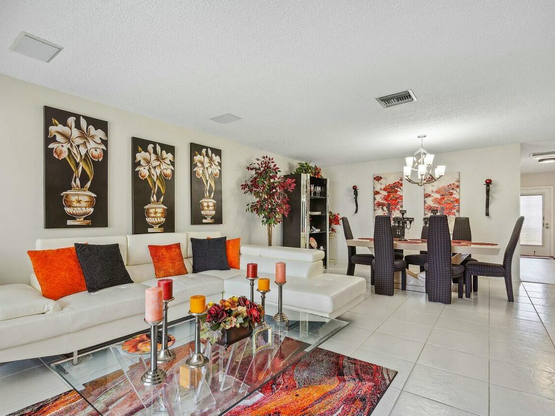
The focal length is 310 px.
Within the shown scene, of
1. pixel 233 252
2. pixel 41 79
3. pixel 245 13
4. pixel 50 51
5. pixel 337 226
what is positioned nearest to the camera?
pixel 245 13

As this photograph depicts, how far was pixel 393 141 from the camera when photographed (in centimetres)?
510

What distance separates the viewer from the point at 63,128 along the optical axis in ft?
9.96

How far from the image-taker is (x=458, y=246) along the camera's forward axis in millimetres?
4171

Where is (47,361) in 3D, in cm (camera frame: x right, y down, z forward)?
(-177, 118, 236)

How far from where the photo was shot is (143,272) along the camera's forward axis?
339 cm

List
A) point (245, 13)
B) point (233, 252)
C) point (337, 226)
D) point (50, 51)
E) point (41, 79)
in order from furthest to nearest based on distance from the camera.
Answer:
point (337, 226) > point (233, 252) > point (41, 79) > point (50, 51) > point (245, 13)

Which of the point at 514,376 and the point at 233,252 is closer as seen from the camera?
the point at 514,376

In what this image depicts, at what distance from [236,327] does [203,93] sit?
2.29m

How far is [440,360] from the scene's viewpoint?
2384 millimetres

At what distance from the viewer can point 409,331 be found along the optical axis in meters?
2.99

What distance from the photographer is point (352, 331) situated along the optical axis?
2.98 metres

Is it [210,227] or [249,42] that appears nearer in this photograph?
[249,42]

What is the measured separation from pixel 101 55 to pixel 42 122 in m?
1.09

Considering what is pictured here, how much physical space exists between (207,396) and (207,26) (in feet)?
7.08

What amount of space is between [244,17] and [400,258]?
14.4ft

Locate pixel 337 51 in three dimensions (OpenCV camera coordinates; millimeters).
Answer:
(447, -1173, 2371)

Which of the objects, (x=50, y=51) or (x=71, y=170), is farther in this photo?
(x=71, y=170)

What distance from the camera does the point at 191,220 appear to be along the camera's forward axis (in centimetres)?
436

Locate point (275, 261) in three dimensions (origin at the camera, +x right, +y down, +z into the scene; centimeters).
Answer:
(-3, 66, 392)

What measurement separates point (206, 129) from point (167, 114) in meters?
0.72

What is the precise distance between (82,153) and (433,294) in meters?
4.39

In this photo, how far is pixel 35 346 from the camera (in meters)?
2.06
